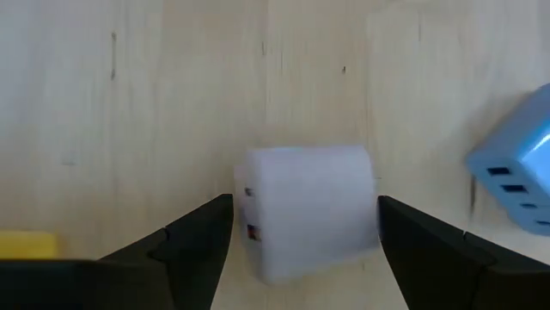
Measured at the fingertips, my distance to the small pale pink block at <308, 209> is 1.5 centimetres.
